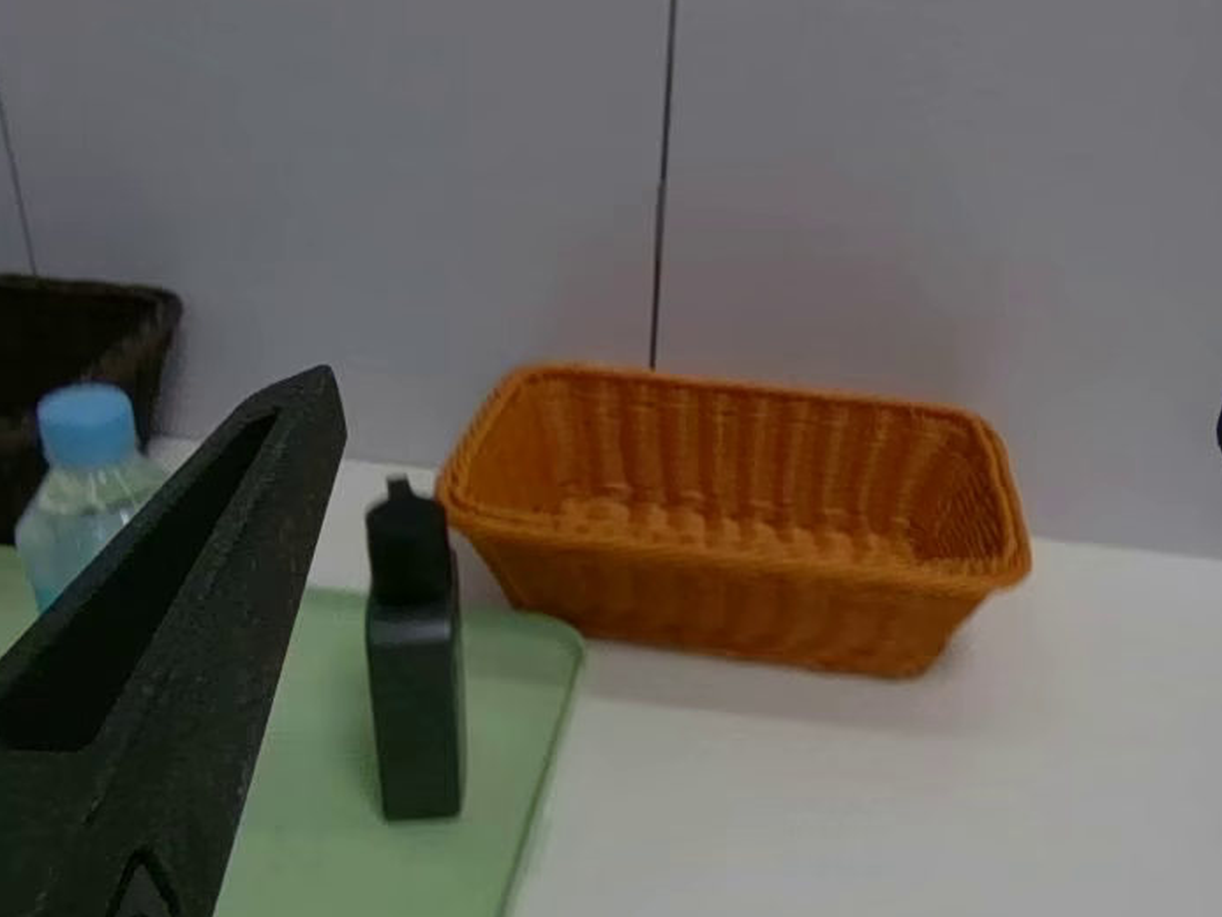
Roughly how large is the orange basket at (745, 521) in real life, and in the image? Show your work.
Actual size ≈ 28.0 cm
Edge pixels: (438, 486), (1028, 555)
Apparent size = √((1028 - 438)² + (555 - 486)²) = 594 px
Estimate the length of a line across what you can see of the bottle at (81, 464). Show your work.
Actual size ≈ 6.3 cm
Edge pixels: (15, 534), (133, 411)
Apparent size = √((133 - 15)² + (534 - 411)²) = 170 px
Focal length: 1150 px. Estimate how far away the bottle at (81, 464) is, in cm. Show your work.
Distance from the camera = focal length × actual size / apparent size = 1150 × 6.3 / 170 = 42.6 cm
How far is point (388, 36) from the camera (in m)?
0.624
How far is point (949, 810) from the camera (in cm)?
49.6
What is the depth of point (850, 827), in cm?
48.2
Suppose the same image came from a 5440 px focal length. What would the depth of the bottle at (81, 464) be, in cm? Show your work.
Distance from the camera = focal length × actual size / apparent size = 5440 × 6.3 / 170 = 201.6 cm
